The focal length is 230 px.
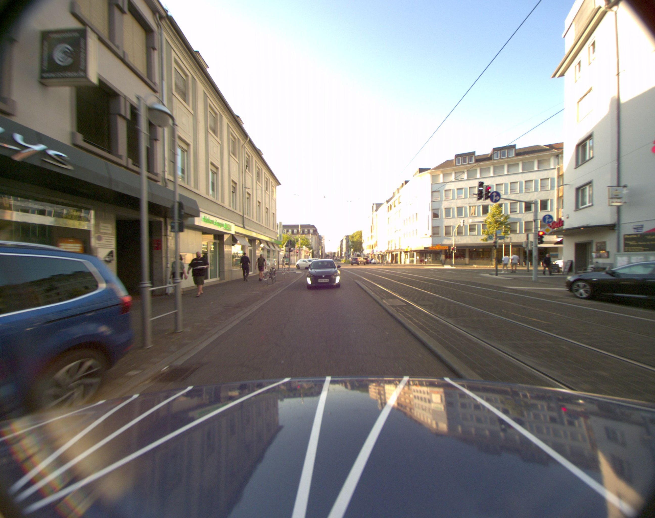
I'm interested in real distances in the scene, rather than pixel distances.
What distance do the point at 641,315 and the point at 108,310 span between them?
1194cm

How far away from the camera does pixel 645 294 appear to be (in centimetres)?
642

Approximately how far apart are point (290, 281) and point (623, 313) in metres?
14.5

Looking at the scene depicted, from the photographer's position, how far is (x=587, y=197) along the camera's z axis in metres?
15.7

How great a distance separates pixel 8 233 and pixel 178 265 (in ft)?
13.1

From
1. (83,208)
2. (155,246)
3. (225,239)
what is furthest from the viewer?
(225,239)

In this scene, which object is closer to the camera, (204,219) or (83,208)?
(83,208)

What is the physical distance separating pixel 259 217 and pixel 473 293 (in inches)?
752

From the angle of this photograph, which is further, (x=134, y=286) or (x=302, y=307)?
(x=302, y=307)

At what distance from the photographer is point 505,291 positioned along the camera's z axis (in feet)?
33.1

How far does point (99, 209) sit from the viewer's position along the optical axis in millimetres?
6660

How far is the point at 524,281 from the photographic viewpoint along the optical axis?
49.4ft

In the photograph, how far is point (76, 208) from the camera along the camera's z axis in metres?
6.04

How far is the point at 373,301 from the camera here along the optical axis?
818 centimetres

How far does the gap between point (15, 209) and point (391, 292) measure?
11.4 m

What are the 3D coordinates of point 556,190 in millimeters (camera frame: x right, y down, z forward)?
(32929, -10227, 33250)

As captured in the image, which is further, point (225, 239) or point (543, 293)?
point (225, 239)

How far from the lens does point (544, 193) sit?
33800 mm

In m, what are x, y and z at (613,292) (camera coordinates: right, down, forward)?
(8.87, 0.94, 7.15)

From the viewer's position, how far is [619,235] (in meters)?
13.0

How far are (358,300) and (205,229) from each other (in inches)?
316

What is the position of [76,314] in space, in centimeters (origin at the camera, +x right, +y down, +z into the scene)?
(-264, 55, 240)

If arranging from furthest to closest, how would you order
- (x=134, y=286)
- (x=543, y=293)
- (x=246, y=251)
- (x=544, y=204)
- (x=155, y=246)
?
(x=544, y=204) → (x=246, y=251) → (x=543, y=293) → (x=155, y=246) → (x=134, y=286)
